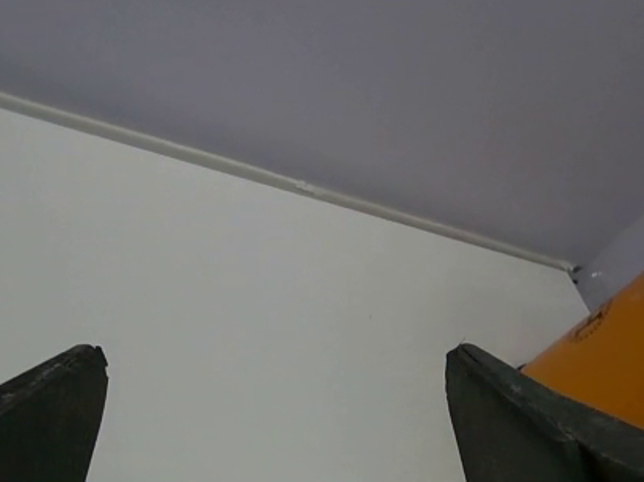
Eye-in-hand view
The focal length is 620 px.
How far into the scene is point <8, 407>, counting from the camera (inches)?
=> ~3.8 inches.
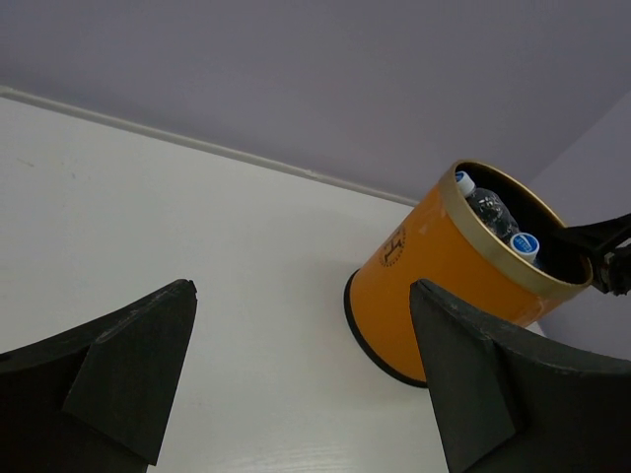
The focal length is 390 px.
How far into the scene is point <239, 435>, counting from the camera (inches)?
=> ~16.2 inches.
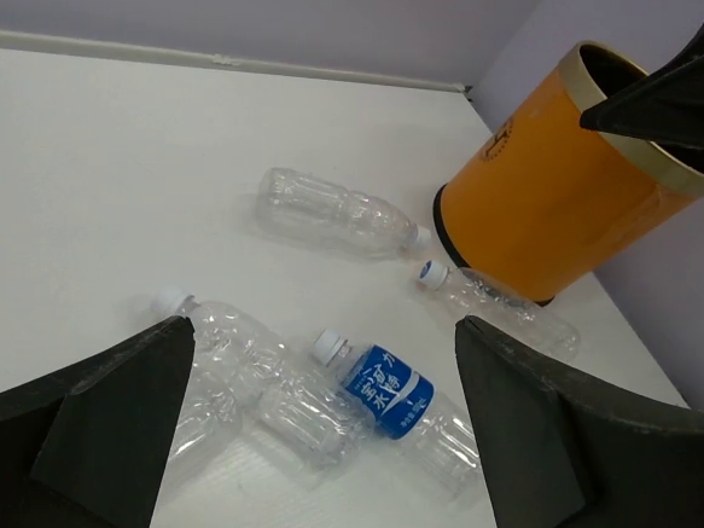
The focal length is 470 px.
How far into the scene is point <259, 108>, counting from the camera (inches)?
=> ~24.8 inches.
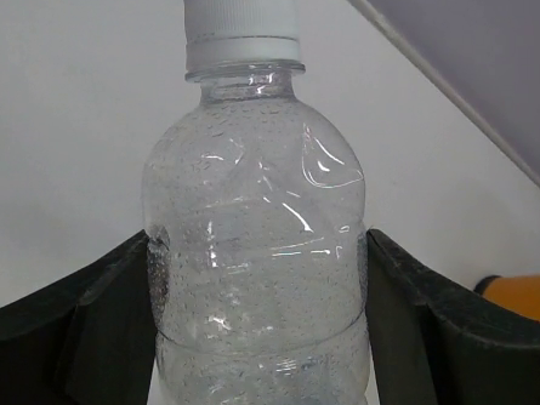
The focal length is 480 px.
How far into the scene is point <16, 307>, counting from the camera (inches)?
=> ~3.5 inches.
